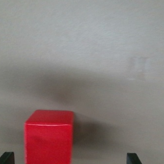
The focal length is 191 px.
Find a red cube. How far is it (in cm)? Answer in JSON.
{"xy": [49, 137], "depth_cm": 18.1}
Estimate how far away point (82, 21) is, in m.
0.225
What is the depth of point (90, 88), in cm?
23.7
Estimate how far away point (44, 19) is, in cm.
22.4
